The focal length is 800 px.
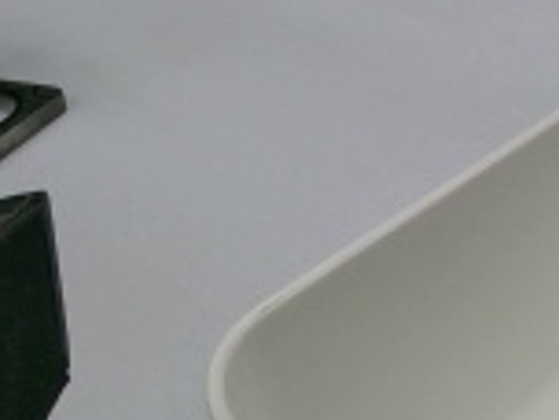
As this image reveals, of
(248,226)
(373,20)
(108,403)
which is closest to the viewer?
(108,403)

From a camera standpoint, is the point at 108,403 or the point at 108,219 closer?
the point at 108,403

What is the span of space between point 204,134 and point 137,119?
45 mm

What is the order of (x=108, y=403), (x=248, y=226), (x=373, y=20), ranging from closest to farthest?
(x=108, y=403)
(x=248, y=226)
(x=373, y=20)

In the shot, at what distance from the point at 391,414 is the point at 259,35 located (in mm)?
350

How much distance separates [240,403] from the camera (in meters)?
0.145

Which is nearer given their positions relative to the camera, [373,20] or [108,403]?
[108,403]

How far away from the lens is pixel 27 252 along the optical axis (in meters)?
0.085

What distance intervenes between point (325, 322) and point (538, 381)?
102 mm

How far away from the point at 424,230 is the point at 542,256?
0.183 feet

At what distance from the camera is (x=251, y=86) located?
0.436 meters

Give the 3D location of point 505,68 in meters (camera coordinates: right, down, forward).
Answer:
(0.122, -0.076, 0.415)

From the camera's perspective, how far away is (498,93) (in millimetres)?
393

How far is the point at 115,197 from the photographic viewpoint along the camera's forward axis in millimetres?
365

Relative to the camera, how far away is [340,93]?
417mm

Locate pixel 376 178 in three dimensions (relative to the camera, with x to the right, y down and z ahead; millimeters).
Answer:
(44, -14, 347)

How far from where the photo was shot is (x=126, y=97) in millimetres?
448

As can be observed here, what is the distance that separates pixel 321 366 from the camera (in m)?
0.162

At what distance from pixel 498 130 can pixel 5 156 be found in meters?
0.240

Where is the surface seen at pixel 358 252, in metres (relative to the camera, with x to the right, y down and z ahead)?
(0.016, 0.008, 0.157)

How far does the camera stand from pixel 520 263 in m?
0.200

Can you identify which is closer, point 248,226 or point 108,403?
point 108,403

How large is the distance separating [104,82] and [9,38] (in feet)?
0.384
